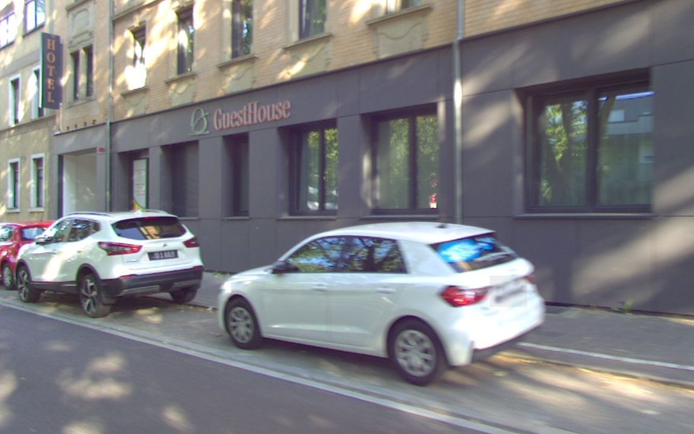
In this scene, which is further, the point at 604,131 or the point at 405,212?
the point at 405,212

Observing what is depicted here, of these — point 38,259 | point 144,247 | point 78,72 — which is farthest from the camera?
point 78,72

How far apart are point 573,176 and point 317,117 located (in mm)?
5379

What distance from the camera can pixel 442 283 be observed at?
17.8 ft

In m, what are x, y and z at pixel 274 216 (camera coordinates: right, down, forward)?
(-1.60, -0.02, 13.67)

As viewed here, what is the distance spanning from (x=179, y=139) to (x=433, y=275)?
12278mm

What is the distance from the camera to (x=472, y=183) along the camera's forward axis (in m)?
10.1

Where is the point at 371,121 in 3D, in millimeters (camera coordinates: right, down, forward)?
(502, -1848, 12190)

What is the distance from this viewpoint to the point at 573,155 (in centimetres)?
975

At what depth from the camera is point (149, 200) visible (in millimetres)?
18438

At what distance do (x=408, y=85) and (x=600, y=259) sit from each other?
4.55m

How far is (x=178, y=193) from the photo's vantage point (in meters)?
17.2

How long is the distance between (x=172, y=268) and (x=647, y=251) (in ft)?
23.0

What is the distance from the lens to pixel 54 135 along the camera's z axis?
22.3 metres

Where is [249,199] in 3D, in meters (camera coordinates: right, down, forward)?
(-2.48, -0.43, 15.72)

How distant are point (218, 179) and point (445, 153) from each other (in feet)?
22.1

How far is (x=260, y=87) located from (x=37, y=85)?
1435cm

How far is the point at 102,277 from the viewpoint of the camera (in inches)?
368

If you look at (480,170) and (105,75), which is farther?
(105,75)

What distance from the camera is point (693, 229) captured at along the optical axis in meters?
7.77

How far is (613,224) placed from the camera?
333 inches

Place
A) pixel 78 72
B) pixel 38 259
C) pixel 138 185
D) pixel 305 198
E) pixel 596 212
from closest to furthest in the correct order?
pixel 596 212 → pixel 38 259 → pixel 305 198 → pixel 138 185 → pixel 78 72

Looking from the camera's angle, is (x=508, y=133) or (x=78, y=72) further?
(x=78, y=72)
